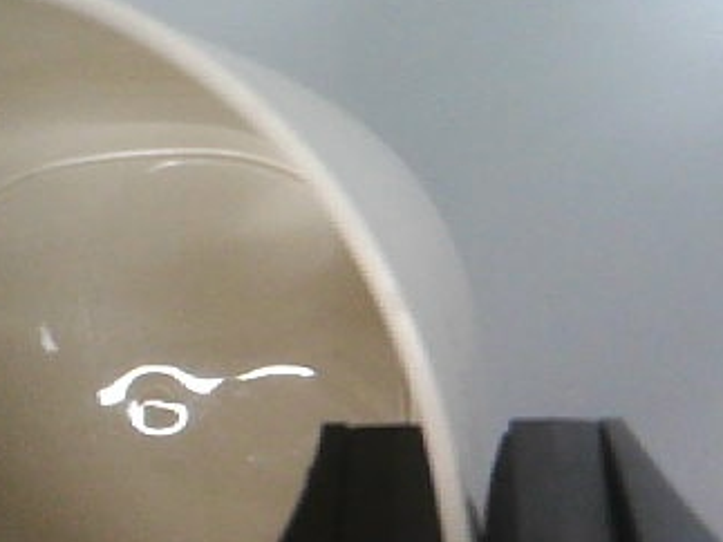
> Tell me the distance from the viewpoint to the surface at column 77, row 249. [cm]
19
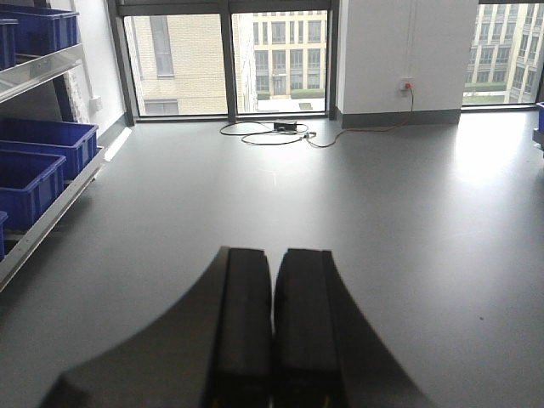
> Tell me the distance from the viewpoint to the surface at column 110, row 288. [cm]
155
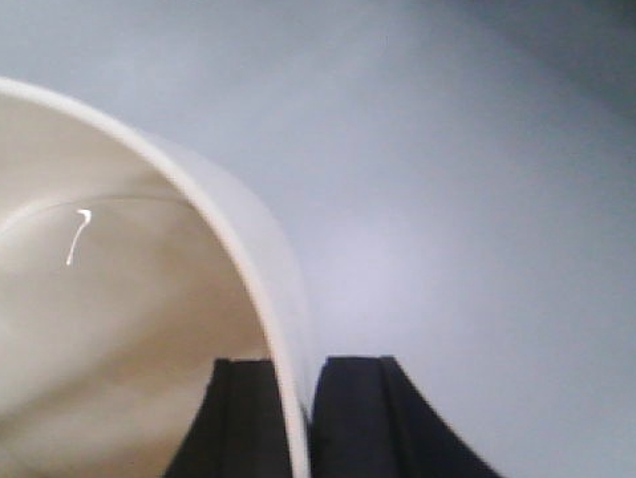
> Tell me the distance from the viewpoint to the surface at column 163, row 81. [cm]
150
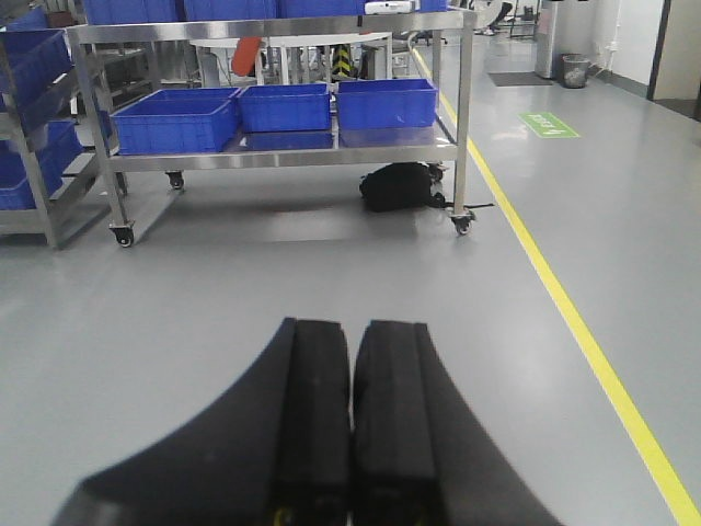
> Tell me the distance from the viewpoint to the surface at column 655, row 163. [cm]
301
